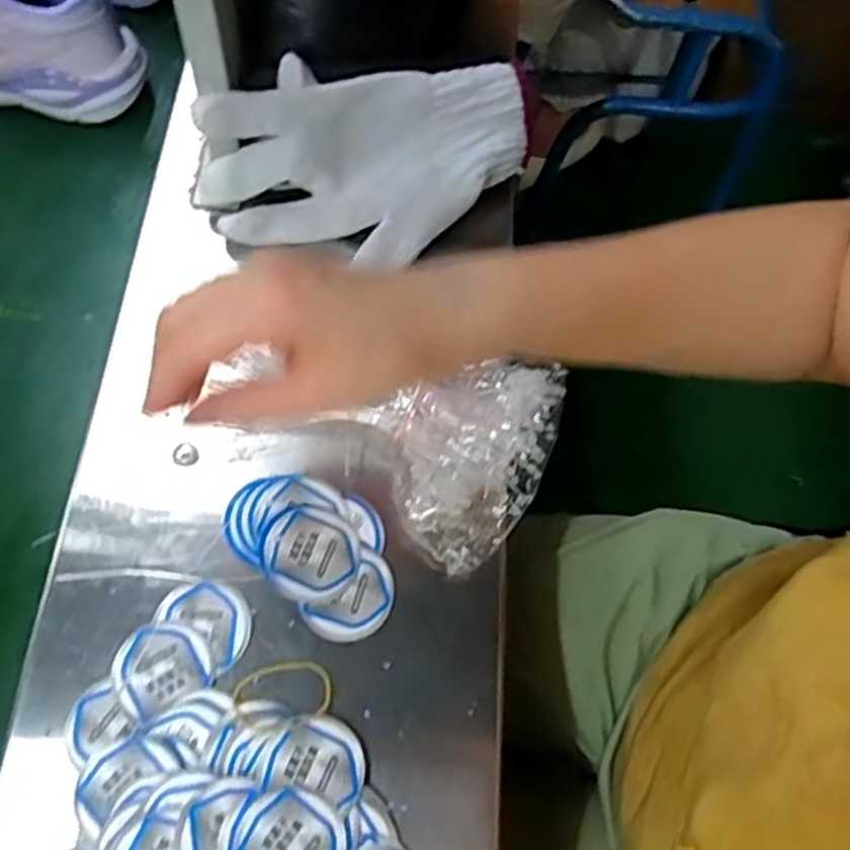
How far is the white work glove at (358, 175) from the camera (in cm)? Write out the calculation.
Edge pixels: (194, 123), (527, 136)
True size ≈ 20.8 cm
Apparent size = √((527 - 194)² + (136 - 123)²) = 333 px
Focal length ≈ 780 px
Depth = focal length · true size / apparent size = 780 · 20.8 / 333 = 48.7 cm
